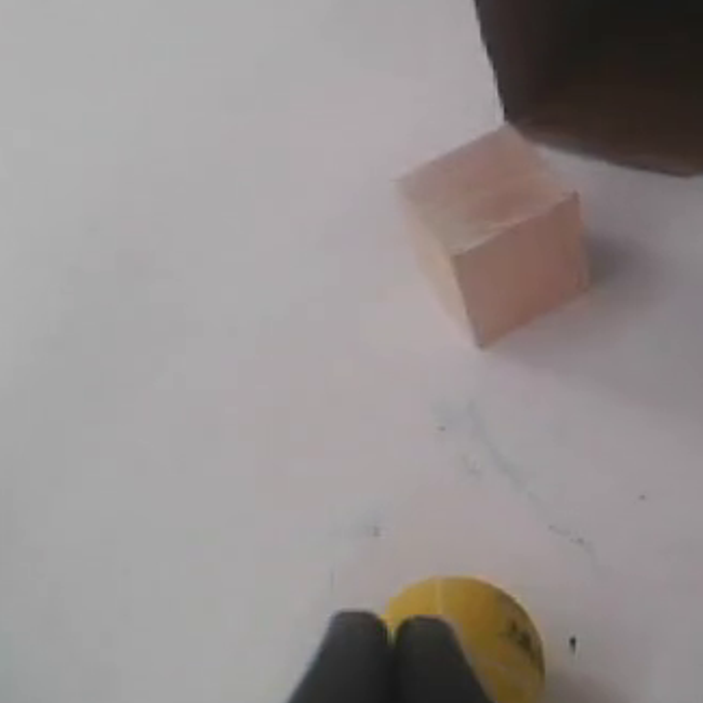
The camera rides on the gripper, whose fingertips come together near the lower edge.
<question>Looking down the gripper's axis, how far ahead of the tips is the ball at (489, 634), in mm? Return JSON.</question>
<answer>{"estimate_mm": 189}</answer>
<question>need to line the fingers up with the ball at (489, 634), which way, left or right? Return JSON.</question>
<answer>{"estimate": "right"}</answer>
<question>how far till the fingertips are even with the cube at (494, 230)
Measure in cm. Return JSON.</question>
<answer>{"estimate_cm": 32.8}</answer>
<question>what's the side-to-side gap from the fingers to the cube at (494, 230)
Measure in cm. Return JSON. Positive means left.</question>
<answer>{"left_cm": -4.6}</answer>
